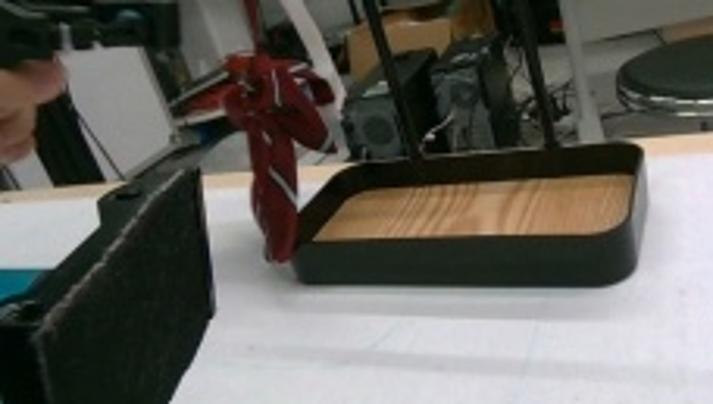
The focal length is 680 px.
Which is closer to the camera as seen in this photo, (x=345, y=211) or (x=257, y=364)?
(x=257, y=364)

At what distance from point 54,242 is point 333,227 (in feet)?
0.944

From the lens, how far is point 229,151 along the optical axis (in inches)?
108.62

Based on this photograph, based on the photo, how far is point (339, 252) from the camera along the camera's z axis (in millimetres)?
372

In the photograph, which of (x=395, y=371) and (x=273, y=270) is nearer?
(x=395, y=371)

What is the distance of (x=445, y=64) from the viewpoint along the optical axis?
1.863 m

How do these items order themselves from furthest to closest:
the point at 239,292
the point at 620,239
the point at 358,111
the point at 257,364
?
1. the point at 358,111
2. the point at 239,292
3. the point at 257,364
4. the point at 620,239

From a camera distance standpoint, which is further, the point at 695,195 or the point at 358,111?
the point at 358,111

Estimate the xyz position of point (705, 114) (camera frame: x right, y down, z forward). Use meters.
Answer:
(0.538, -0.135, 1.003)

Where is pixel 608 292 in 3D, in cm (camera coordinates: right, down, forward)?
(11.7, 4.2, 30.8)

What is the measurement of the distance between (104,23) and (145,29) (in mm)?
19

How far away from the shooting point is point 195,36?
3151 mm

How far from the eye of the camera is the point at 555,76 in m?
2.416

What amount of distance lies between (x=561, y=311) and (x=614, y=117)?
1.840 m

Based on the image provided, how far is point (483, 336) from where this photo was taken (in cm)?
30.9

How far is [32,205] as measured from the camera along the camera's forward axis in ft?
2.331

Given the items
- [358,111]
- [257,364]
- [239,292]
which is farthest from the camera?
[358,111]

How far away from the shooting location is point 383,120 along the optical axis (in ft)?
5.694

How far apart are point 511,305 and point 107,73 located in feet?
8.523

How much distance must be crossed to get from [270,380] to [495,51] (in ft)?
5.807

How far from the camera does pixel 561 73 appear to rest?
244.8 cm

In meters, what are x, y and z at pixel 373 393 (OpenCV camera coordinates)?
(0.008, 0.083, 0.301)
